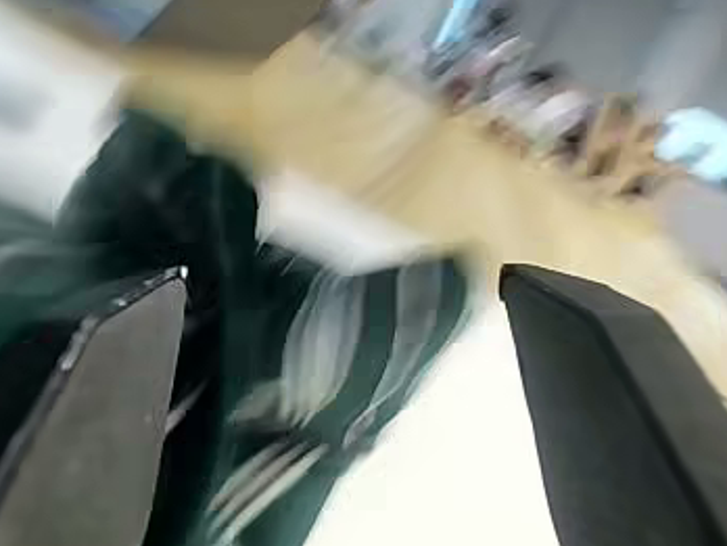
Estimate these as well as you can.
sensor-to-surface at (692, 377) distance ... 6.6 cm.
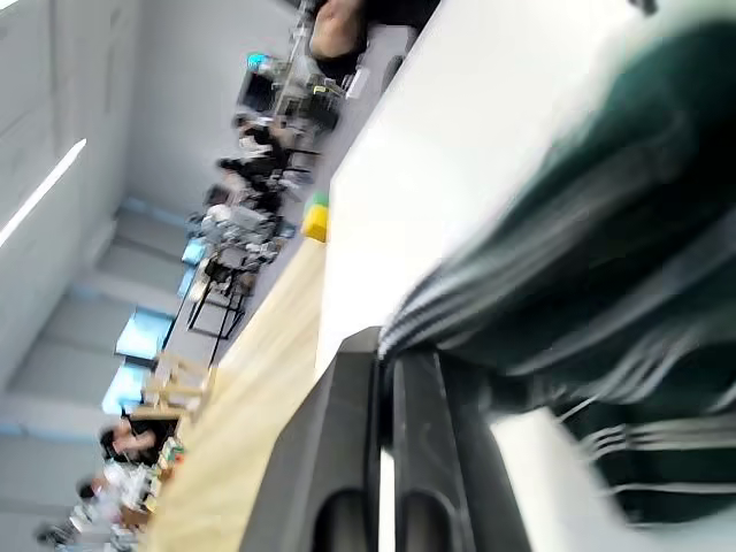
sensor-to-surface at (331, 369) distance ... 7.2 cm.
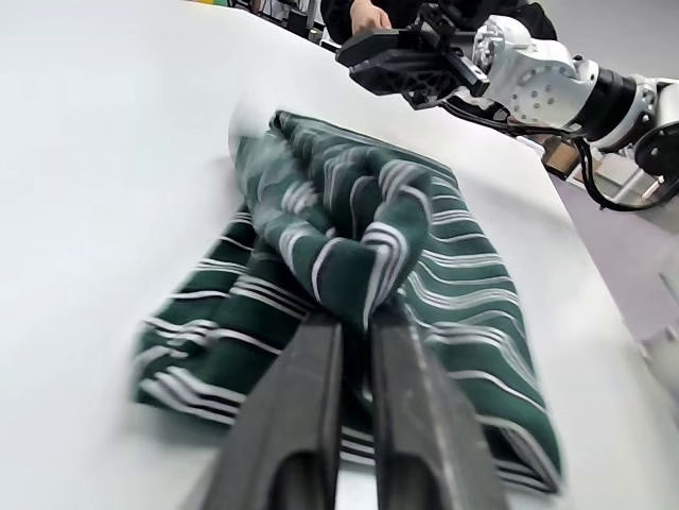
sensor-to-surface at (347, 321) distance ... 7.8 cm.
